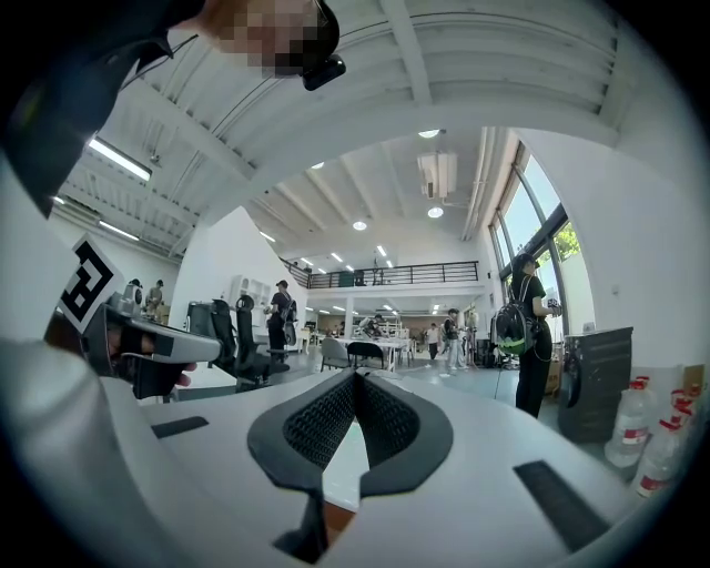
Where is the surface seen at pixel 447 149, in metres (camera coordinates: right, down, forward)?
(2.447, -3.706, 3.428)

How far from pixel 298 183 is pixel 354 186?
210.2cm

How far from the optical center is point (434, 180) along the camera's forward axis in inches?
160.41

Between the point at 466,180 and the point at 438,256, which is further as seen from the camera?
the point at 438,256

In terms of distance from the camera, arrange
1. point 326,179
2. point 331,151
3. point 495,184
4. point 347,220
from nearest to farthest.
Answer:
point 331,151
point 495,184
point 326,179
point 347,220

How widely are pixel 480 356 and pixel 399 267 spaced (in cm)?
422.6

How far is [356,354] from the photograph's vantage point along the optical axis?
6.073ft

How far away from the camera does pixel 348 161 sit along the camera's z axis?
4.602m

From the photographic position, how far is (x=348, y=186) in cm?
570.1

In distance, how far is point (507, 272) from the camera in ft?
12.313

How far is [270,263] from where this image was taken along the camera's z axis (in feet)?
14.033

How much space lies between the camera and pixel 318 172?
5094mm

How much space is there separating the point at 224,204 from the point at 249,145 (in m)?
0.950

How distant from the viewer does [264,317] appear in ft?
12.871

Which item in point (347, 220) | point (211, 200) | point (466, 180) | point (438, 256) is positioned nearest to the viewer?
point (211, 200)

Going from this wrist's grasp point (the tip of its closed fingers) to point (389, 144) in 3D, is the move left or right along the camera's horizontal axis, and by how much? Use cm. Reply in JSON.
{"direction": "right", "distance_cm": 93.8}

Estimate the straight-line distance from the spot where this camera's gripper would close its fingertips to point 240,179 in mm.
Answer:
2223

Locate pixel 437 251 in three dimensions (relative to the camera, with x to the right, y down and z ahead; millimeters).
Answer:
(3264, -1445, 6291)

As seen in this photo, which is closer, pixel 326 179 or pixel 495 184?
pixel 495 184

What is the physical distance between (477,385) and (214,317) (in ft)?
13.253

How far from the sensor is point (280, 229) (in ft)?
25.935

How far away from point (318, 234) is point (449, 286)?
653.5cm

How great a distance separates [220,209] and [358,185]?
485.5cm

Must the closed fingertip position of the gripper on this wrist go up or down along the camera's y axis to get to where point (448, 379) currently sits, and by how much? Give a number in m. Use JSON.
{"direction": "down", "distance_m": 1.726}

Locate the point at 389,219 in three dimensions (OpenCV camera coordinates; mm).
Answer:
(1519, -3082, 7212)

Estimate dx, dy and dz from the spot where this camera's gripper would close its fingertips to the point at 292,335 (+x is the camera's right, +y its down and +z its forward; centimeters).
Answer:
(-113.7, 81.3, 273.3)
